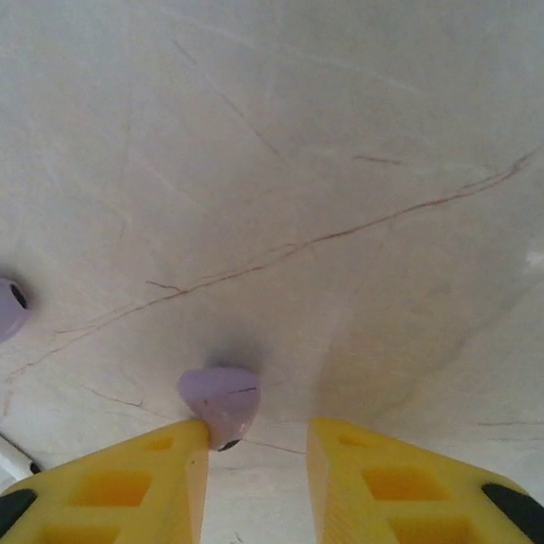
Distance the end effector must still advance to draw even with the white earbud located at (8,453)?
2.8 cm

Determine whether the gripper is lined up with the white earbud located at (8,453) to a tolerance of 3.8 cm.
no

